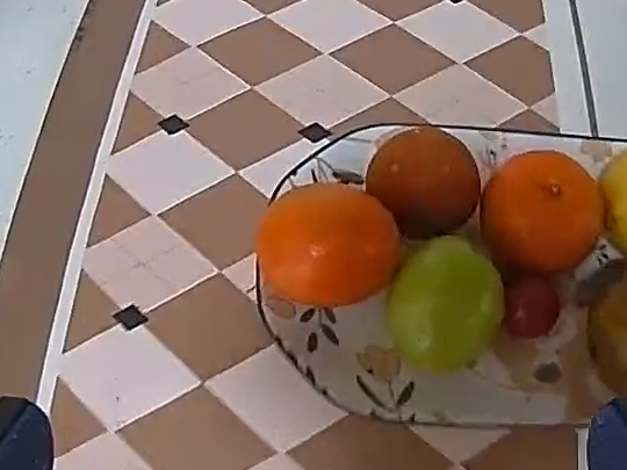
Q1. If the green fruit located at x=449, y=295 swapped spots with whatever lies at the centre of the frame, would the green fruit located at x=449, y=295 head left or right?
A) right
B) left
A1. B

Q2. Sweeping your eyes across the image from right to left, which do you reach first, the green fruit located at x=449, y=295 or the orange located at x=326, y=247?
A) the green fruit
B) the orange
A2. A

